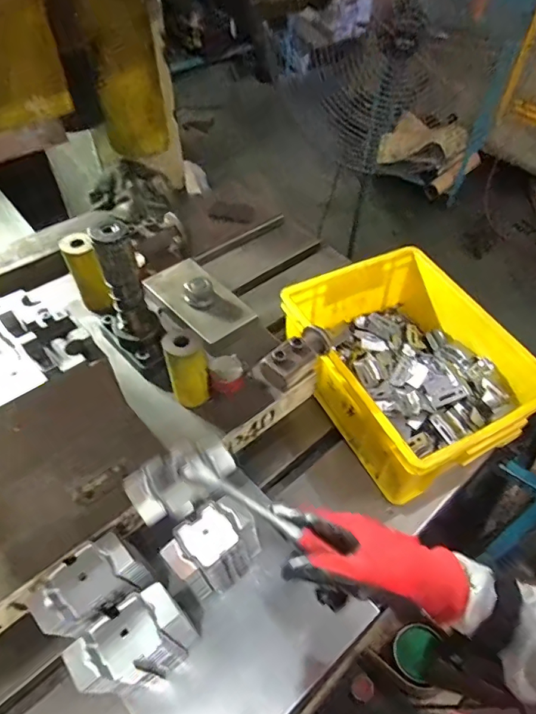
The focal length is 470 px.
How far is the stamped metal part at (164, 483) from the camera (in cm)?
42.2
